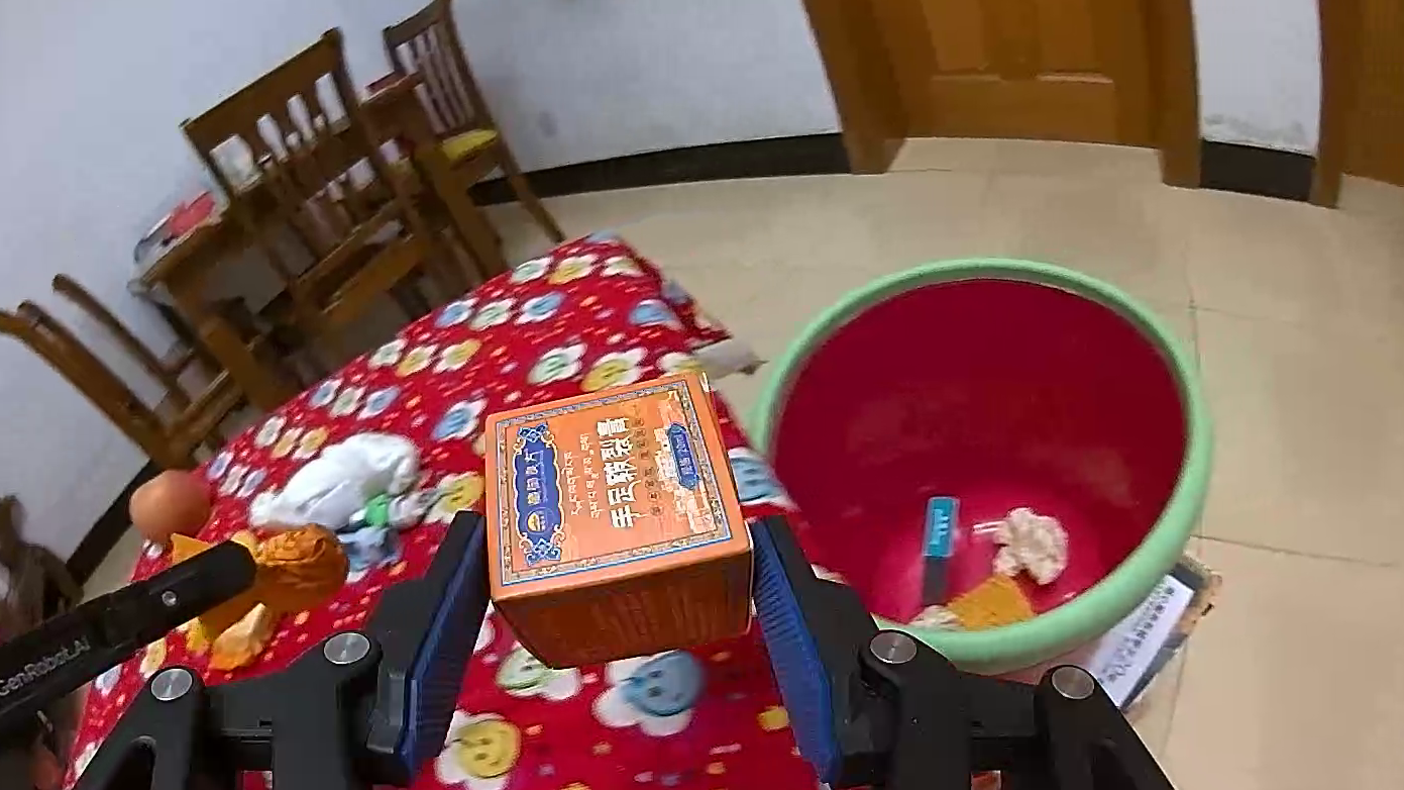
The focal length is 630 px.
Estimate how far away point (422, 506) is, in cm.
33.2
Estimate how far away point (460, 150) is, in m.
1.68
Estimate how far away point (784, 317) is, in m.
1.27
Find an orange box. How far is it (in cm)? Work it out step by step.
Pixel: (621, 548)
Opposite edges: (488, 552), (735, 498)
Apparent span = sqrt((735 - 488)^2 + (552 - 498)^2) = 253 px
Real span: about 4.5 cm
Distance = focal length * real span / apparent span = 630 * 4.5 / 253 = 11.2 cm
